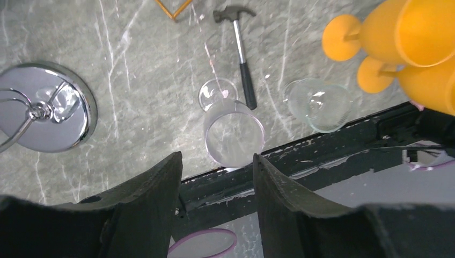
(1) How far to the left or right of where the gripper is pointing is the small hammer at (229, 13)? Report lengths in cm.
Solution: 0.8 centimetres to the right
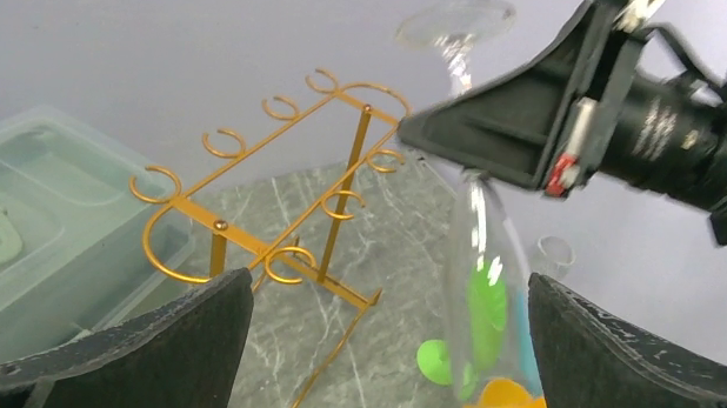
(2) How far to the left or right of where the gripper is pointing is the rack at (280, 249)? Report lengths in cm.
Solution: 8.6 centimetres to the left
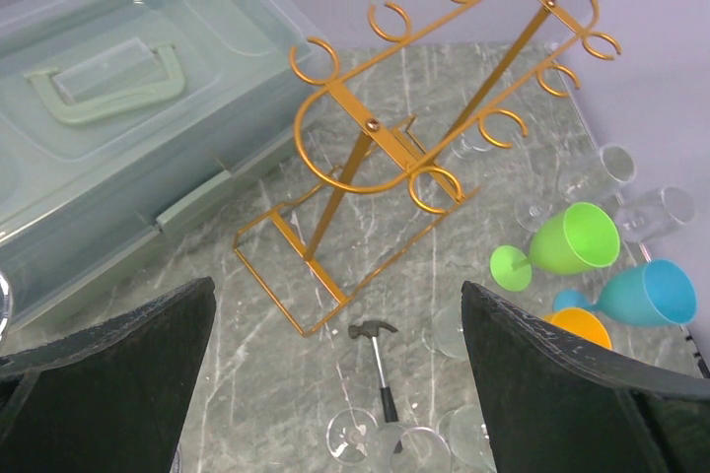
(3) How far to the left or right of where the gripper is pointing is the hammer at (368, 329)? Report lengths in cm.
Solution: 2.3 centimetres to the right
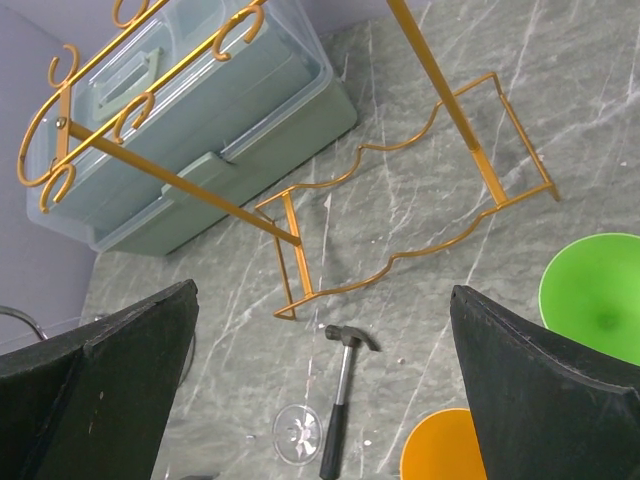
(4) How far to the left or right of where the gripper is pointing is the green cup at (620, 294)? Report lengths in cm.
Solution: 21.8 centimetres to the right
